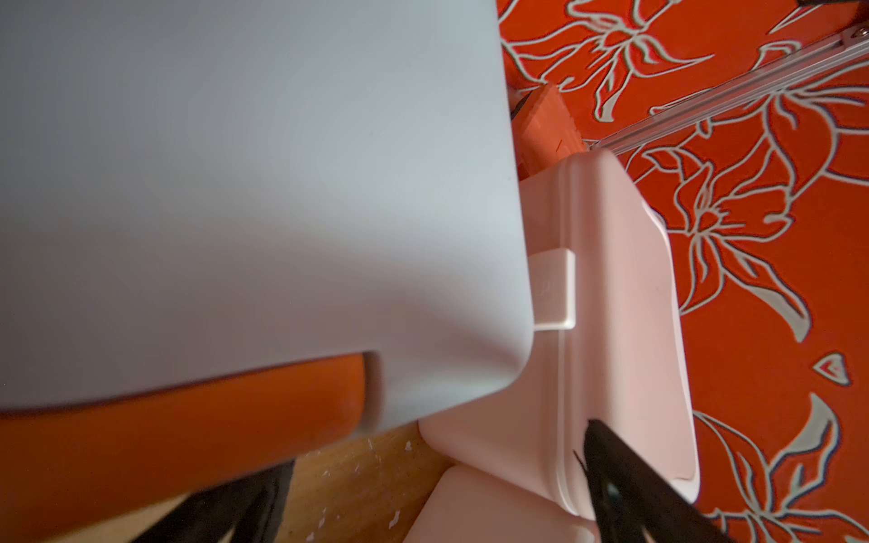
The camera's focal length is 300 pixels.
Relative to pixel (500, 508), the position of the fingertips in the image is higher.
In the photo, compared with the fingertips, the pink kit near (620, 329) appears higher.
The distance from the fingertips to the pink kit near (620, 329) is 12.4 cm.
